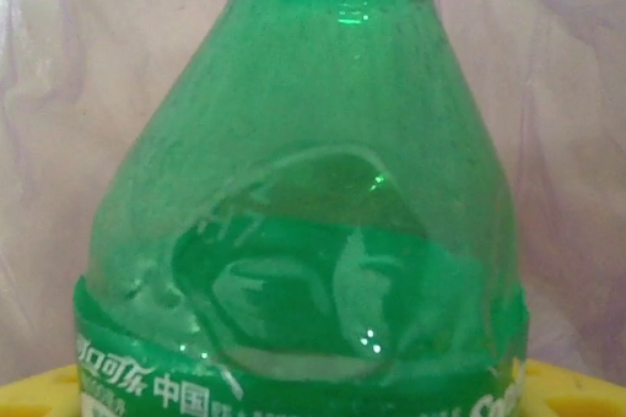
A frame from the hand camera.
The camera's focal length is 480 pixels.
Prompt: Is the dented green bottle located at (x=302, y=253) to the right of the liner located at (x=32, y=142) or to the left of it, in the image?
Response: right

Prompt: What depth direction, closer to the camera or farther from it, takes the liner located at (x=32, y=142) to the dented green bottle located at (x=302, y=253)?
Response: closer

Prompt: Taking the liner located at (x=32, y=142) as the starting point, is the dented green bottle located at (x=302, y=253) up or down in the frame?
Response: down

